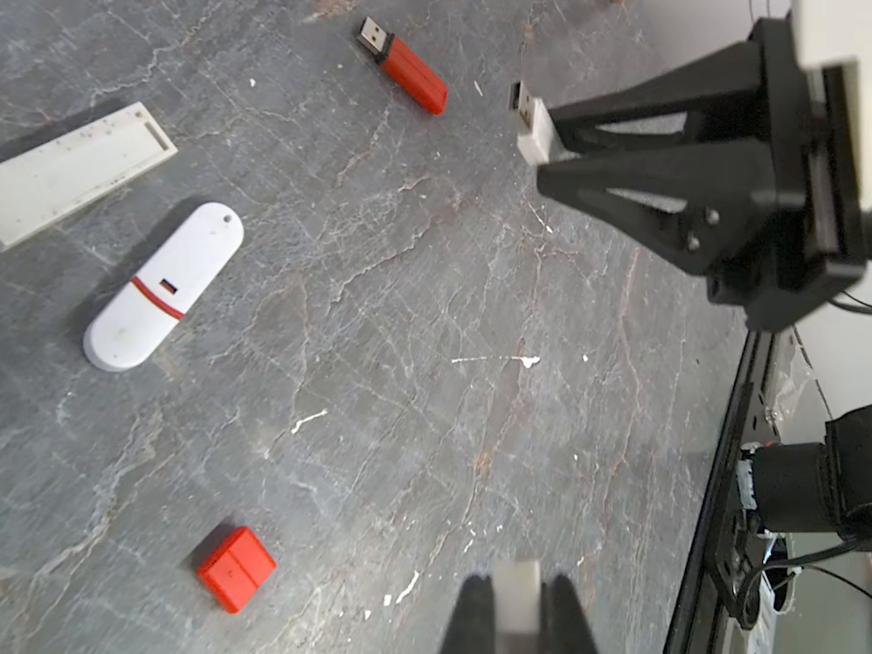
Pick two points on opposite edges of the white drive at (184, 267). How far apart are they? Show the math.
Actual size: about 6.1 cm
Edges: (96, 365), (234, 213)
Apparent size = sqrt((234 - 96)^2 + (365 - 213)^2) = 205 px
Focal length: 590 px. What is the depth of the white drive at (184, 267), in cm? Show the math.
Depth = focal length * actual size / apparent size = 590 * 6.1 / 205 = 17.6 cm
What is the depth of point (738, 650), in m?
0.410
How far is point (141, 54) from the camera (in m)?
0.198
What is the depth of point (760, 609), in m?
0.448
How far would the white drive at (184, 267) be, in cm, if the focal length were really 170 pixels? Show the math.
Depth = focal length * actual size / apparent size = 170 * 6.1 / 205 = 5.1 cm
